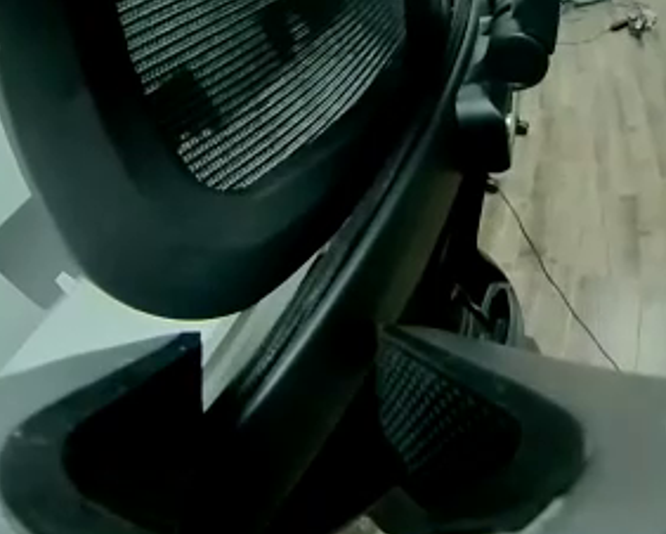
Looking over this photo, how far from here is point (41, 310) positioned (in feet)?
2.40

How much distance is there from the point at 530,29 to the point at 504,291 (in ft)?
0.70

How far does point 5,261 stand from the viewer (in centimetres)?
63.6

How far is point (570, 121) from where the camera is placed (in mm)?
1350

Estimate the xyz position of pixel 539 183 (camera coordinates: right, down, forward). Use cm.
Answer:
(79.1, -27.8, 127.2)

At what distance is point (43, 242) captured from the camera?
0.70 metres

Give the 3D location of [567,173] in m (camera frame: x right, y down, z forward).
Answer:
(0.897, -0.302, 1.234)

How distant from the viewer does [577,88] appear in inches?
56.19

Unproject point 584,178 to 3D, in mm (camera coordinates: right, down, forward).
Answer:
(935, -271, 1191)

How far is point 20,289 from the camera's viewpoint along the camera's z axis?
67.8 centimetres

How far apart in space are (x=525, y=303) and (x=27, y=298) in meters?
1.36

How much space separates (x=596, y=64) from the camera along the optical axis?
1.45 metres

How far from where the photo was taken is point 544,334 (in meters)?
1.00

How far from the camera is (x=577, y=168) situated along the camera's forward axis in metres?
1.23
